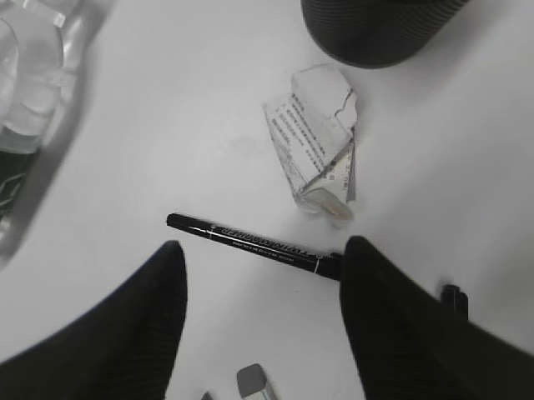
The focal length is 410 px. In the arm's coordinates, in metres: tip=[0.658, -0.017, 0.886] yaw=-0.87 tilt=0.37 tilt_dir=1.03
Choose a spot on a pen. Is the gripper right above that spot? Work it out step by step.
Pen: at (251, 242)
Going straight down, the gripper lands at: (285, 212)
Gap right in the image: about -0.019 m
Gap up in the image: about -0.017 m
Image right, in the arm's axes = (cos(yaw), sin(yaw)) = (cos(-0.87), sin(-0.87)) = (0.645, -0.764)
Image up, in the arm's axes = (-sin(yaw), cos(yaw)) = (0.764, 0.645)
Move = gap right * image right + gap up * image up = -0.019 * (0.645, -0.764) + (-0.017) * (0.764, 0.645) = (-0.025, 0.004) m
Goal = tip + move = (0.658, -0.017) + (-0.025, 0.004) = (0.633, -0.013) m
Length of the move = sqrt((-0.025)^2 + 0.004^2) = 0.025 m
Lined up (within 0.02 m)? 0.025 >= 0.02, so no
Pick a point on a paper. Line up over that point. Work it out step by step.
Paper: at (317, 142)
Going straight down, the gripper lands at: (285, 212)
Gap right in the image: about 0.017 m
Gap up in the image: about 0.040 m
Image right, in the arm's axes = (cos(yaw), sin(yaw)) = (cos(-0.87), sin(-0.87)) = (0.645, -0.764)
Image up, in the arm's axes = (-sin(yaw), cos(yaw)) = (0.764, 0.645)
Move = gap right * image right + gap up * image up = 0.017 * (0.645, -0.764) + 0.040 * (0.764, 0.645) = (0.042, 0.013) m
Goal = tip + move = (0.658, -0.017) + (0.042, 0.013) = (0.700, -0.004) m
Length of the move = sqrt(0.042^2 + 0.013^2) = 0.044 m
Lined up already (within 0.02 m)? 0.044 >= 0.02, so no
